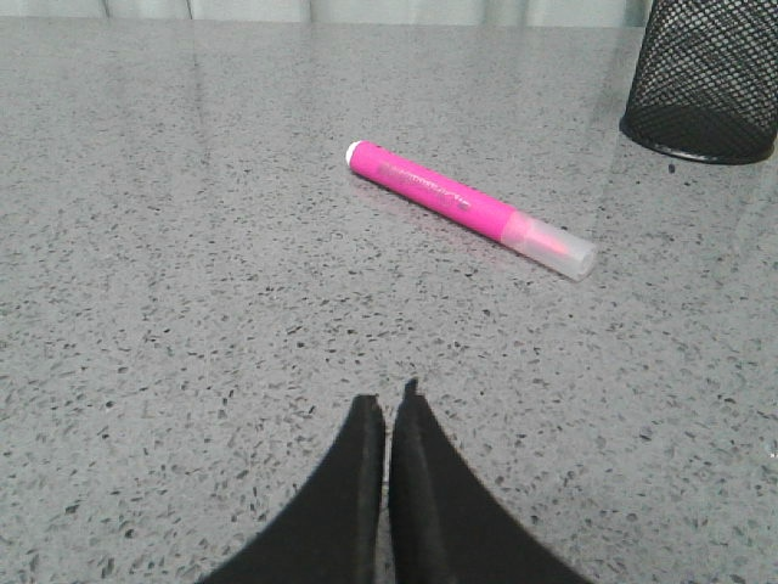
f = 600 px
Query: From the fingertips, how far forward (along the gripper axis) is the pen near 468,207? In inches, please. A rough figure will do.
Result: Still 6 inches.
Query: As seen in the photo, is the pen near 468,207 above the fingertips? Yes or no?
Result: Yes.
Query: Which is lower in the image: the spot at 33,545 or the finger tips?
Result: In the image, the spot at 33,545 appears lower than the finger tips.
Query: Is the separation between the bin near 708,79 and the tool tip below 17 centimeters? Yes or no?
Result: no
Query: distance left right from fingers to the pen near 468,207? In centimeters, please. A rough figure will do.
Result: That's 4 centimeters right.
